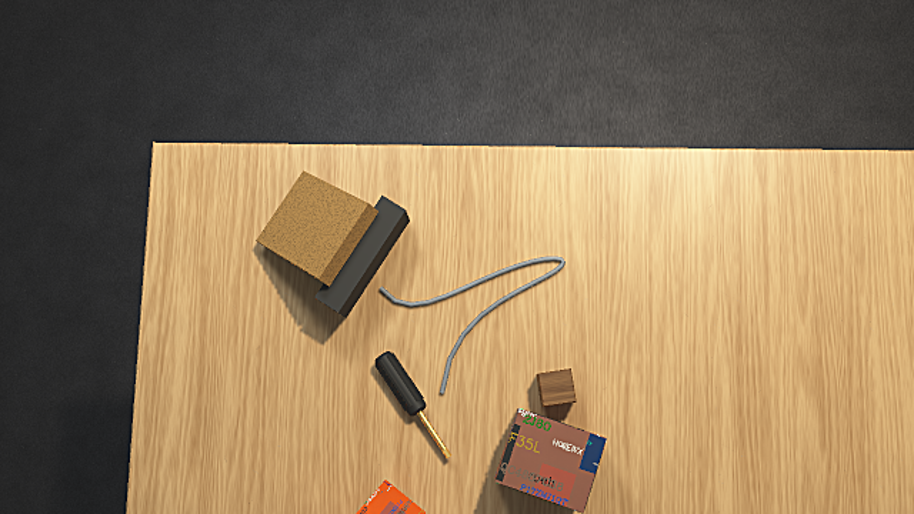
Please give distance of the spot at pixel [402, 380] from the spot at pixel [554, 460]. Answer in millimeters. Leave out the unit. 190
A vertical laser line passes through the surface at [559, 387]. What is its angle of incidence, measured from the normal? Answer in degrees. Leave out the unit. 0
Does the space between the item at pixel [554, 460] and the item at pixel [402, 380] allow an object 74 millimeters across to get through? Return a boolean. false
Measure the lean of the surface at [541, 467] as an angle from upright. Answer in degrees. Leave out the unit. 90
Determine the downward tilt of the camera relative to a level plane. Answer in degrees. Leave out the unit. 80
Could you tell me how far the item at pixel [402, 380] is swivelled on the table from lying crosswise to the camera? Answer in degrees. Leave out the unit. 56
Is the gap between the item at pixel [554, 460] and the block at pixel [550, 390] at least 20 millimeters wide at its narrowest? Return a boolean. false
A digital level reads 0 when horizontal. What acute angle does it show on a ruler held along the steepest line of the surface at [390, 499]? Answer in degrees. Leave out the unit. 53
